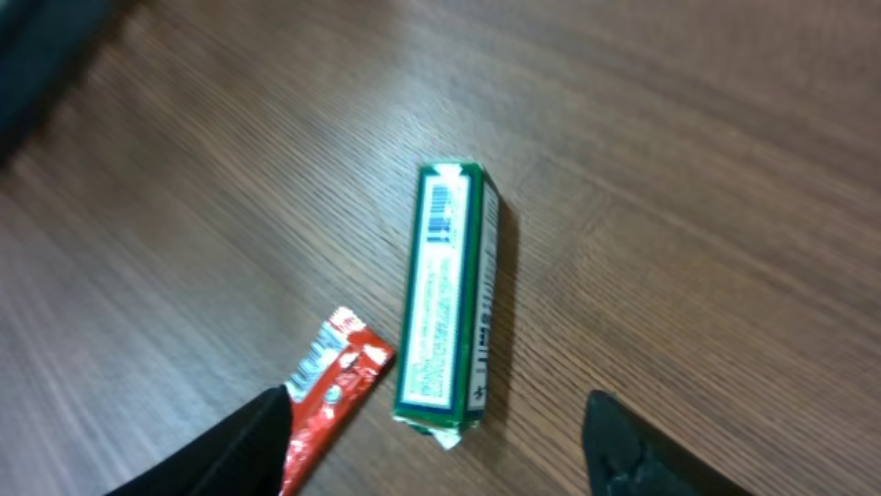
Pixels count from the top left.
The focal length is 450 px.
Query: Sighting down the gripper, is the red stick pack within 40 millimeters of that line? Return a boolean.
Result: False
Query: How far is the red stick pack from where the picture was taken (millimetres)?
Result: Roughly 189 millimeters
